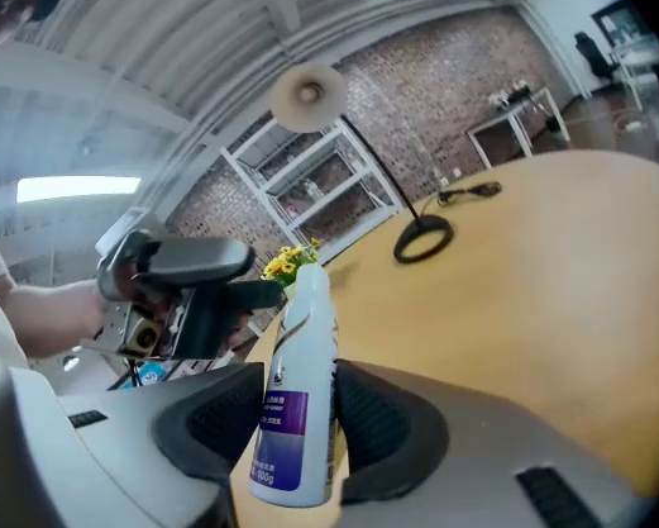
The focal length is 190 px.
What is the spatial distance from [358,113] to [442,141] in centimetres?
110.3

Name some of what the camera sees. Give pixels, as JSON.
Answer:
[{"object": "white bottle", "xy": [297, 394]}]

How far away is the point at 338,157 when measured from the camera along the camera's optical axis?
6.981 feet

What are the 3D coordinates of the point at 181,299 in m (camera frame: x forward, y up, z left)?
(0.142, -0.033, 0.134)

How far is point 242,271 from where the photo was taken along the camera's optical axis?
0.115 meters

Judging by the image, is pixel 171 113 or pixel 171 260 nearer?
pixel 171 260

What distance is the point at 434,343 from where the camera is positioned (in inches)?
8.31

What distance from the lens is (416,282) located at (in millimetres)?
337

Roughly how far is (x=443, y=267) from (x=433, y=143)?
256.4cm

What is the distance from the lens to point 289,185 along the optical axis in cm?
219.6

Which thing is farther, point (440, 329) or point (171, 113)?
point (171, 113)

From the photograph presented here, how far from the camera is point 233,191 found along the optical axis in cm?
223.4

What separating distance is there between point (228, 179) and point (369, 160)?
5.914ft

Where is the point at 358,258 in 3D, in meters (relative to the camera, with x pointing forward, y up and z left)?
(0.652, 0.017, -0.099)

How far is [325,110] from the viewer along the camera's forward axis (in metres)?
0.335

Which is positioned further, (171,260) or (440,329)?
(440,329)

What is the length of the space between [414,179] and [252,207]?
207.1 cm

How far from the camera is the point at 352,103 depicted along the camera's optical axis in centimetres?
195.4
